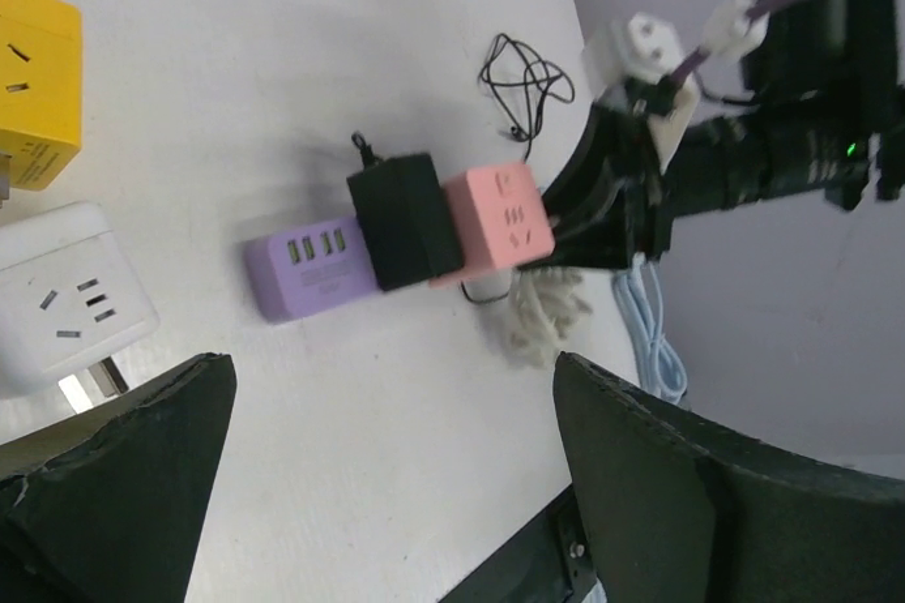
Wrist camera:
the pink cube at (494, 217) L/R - Right
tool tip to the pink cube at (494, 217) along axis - 0.160 metres
